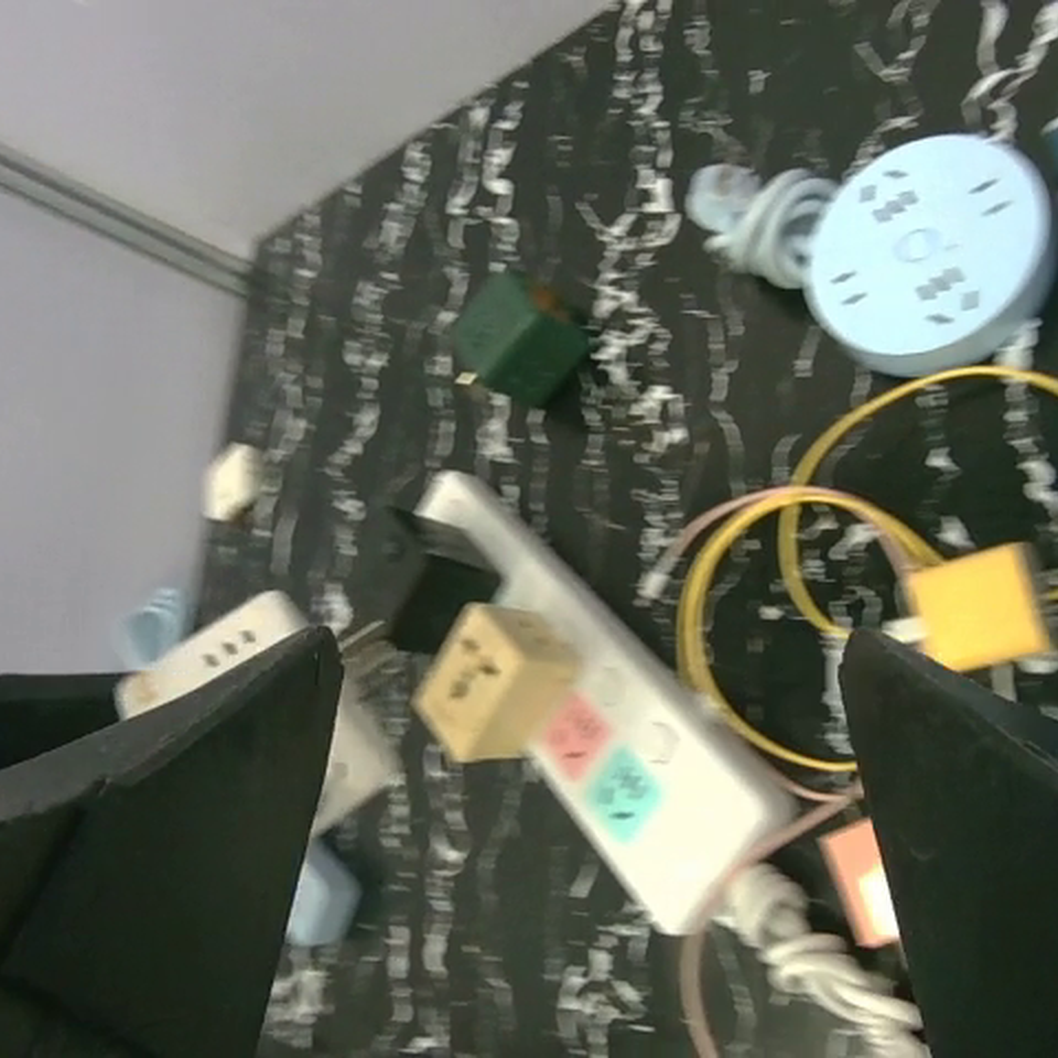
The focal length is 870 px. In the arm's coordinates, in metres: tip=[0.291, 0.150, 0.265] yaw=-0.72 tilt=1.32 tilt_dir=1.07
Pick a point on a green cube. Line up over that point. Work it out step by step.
Green cube: pixel (519, 342)
Spot straight below the gripper: (1024, 764)
Offset right in the picture ≈ -0.215 m
Offset up in the picture ≈ 0.249 m
Picture right, in the arm's axes = (cos(yaw), sin(yaw)) = (cos(-0.72), sin(-0.72)) = (0.752, -0.659)
Picture up, in the arm's axes = (-sin(yaw), cos(yaw)) = (0.659, 0.752)
Move = offset right × picture right + offset up × picture up = -0.215 × (0.752, -0.659) + 0.249 × (0.659, 0.752) = (0.002, 0.329) m
Goal = tip + move = (0.291, 0.150) + (0.002, 0.329) = (0.293, 0.479) m
Length of the move = √(0.002² + 0.329²) = 0.329 m
Lined up before the move (within 0.02 m)? 0.329 ≥ 0.02, so no
